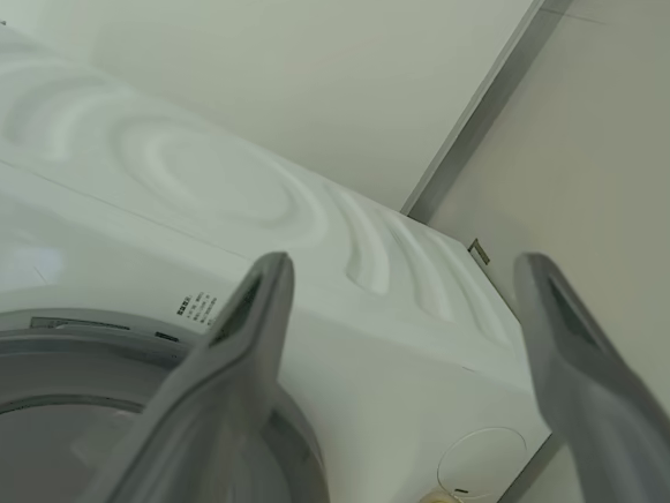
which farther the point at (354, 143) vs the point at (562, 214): the point at (354, 143)
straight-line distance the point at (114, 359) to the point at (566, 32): 98.3 cm
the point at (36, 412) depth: 54.7 cm
